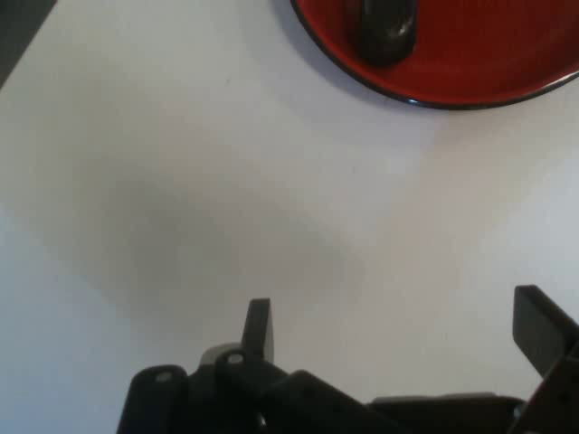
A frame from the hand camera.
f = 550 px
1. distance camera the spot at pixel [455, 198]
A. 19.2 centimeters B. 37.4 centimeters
B.
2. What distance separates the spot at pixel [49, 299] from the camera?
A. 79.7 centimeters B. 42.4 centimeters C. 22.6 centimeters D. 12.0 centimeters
B.
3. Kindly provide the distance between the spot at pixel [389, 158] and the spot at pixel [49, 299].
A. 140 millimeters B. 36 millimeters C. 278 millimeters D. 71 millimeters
C.
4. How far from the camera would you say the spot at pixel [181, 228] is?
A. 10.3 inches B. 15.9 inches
B.
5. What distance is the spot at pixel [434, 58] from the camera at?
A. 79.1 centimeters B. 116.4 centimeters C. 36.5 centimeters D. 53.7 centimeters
C.
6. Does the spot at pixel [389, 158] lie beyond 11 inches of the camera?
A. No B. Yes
B.
